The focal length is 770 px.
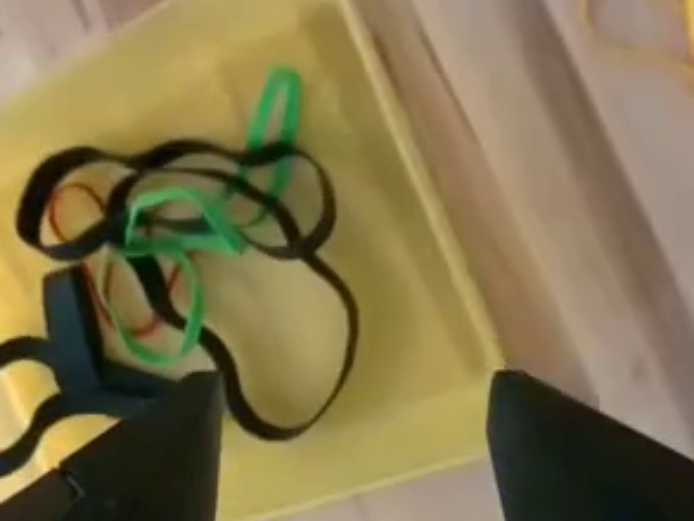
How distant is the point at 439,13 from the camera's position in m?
0.305

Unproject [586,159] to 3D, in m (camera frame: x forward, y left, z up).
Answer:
(0.296, -0.090, 0.038)

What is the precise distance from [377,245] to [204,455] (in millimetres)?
236

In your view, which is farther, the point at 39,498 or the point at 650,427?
the point at 650,427

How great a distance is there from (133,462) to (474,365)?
25.3 centimetres

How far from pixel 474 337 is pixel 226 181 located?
122 mm

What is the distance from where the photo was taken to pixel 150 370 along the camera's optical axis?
1.159ft

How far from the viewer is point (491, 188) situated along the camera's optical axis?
12.09 inches

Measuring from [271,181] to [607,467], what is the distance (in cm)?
26.4

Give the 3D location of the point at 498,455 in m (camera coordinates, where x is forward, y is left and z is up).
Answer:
(0.103, -0.020, -0.026)

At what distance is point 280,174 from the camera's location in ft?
1.071

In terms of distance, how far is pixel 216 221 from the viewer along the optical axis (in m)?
0.307

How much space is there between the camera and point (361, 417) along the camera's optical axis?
33.1 cm

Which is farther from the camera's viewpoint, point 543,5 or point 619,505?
point 543,5

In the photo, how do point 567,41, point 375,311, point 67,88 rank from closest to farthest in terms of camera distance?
1. point 567,41
2. point 375,311
3. point 67,88

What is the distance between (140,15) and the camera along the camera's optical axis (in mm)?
338

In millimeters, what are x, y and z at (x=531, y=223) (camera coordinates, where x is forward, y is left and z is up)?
(304, -72, 14)

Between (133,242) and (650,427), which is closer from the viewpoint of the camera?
(650,427)

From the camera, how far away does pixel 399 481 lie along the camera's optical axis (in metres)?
0.330

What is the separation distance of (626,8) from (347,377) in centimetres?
18.0

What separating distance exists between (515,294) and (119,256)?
0.574 ft

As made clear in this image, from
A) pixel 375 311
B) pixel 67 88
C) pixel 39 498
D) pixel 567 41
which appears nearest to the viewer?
pixel 39 498

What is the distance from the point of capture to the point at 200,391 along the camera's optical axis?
0.096 meters
